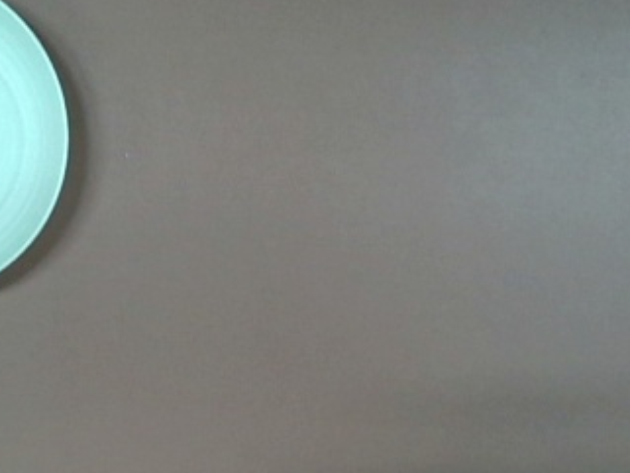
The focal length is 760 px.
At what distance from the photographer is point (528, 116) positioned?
58.8cm

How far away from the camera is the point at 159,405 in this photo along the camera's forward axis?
0.55m

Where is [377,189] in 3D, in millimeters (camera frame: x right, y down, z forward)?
(44, -33, 572)

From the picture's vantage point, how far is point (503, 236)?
1.925 feet

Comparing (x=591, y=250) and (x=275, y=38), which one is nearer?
(x=275, y=38)

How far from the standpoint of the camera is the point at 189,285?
1.810 ft

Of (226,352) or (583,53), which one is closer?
(226,352)

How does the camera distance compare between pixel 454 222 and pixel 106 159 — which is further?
pixel 454 222

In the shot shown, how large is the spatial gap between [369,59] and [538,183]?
6.02 inches

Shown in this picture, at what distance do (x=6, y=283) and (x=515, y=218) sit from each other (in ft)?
1.23

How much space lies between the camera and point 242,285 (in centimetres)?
55.8

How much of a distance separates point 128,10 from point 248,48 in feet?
0.29

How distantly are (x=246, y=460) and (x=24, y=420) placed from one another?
170mm

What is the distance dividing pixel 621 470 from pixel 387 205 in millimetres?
272

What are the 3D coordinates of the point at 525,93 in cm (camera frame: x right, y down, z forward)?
(14.8, -10.2, 58.7)

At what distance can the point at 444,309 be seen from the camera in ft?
1.91

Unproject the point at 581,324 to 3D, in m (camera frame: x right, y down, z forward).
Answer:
(0.196, 0.067, 0.597)

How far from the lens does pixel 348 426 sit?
57.2 centimetres

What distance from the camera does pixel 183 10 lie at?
0.55 m

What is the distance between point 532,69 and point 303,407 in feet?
0.97

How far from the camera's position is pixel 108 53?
0.54 m
